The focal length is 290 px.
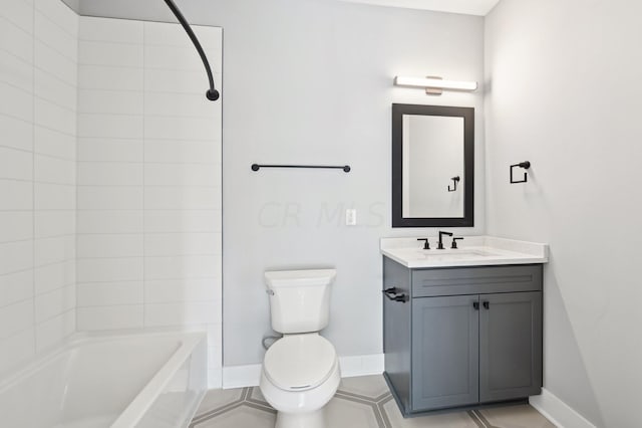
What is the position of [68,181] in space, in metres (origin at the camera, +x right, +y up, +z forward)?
(-1.50, 0.19, 1.71)

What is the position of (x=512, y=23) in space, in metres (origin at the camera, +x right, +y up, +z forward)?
(1.26, 1.25, 1.90)

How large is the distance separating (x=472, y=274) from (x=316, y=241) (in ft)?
3.19

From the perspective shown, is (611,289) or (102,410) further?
(102,410)

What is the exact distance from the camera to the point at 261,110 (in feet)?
6.32

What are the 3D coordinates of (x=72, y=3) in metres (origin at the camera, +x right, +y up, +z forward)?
(-1.49, 1.26, 1.73)

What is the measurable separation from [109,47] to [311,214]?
5.34 feet

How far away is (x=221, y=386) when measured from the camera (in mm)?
1895

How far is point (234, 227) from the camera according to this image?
6.28ft

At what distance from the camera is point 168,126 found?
1840 mm

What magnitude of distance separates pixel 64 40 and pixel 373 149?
1.96 m

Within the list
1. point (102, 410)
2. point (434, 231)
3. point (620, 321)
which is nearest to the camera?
point (620, 321)

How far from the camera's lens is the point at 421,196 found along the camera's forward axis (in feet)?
6.83

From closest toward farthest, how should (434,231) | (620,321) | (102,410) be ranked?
1. (620,321)
2. (102,410)
3. (434,231)

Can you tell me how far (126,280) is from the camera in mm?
1821

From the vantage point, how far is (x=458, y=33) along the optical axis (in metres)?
2.12

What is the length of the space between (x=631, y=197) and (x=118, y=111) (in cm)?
270

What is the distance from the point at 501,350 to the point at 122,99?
270 cm

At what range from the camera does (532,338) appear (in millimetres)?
1671

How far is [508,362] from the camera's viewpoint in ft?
5.40

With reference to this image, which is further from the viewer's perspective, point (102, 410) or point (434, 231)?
point (434, 231)

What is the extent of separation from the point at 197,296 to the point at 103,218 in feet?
2.47
